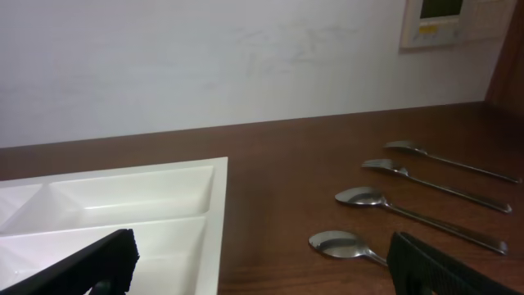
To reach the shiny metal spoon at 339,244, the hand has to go right.
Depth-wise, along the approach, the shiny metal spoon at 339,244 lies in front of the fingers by 160 mm.
